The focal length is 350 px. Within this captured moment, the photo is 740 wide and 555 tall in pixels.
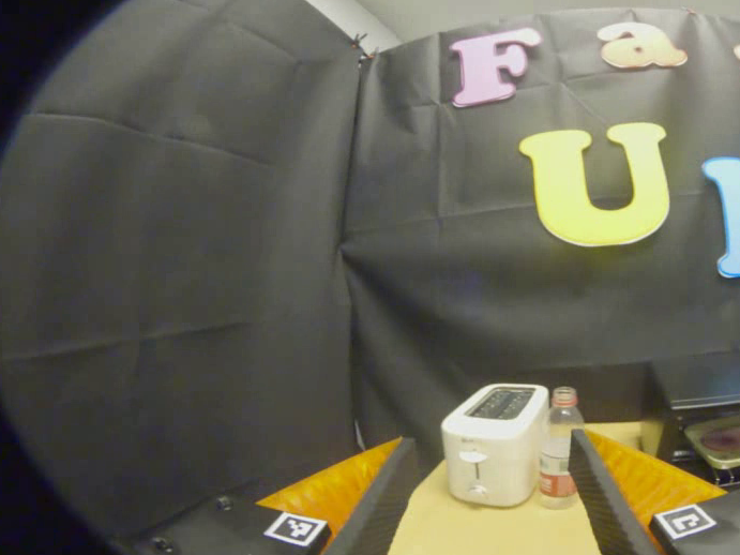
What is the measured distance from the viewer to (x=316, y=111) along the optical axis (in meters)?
0.93

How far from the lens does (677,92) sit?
48.4cm

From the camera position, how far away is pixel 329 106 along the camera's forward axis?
3.188ft

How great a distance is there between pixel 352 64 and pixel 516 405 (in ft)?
4.34

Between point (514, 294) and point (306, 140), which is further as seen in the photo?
point (306, 140)

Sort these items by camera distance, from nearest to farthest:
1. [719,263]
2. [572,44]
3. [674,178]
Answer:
[719,263]
[674,178]
[572,44]

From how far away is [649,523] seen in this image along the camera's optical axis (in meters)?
0.04

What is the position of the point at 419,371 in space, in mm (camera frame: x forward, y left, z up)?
(885, -123, -285)

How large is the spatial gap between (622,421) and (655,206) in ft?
1.91

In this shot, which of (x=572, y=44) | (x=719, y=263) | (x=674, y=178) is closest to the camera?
(x=719, y=263)

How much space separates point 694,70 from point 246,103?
3.916 ft

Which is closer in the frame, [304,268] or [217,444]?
[217,444]

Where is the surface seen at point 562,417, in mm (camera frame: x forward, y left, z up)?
(369, -244, -218)

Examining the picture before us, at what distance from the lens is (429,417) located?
2.848ft

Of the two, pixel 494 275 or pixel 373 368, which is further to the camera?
pixel 373 368

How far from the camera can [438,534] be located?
37.2cm

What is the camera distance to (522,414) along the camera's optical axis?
1.468 ft

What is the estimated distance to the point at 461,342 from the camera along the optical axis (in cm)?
80.0

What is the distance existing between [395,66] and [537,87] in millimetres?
569

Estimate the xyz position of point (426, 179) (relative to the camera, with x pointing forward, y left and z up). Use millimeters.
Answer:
(891, -142, 303)

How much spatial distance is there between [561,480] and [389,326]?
0.63m

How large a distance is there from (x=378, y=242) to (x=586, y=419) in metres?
0.74

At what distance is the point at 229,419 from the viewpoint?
0.63 meters
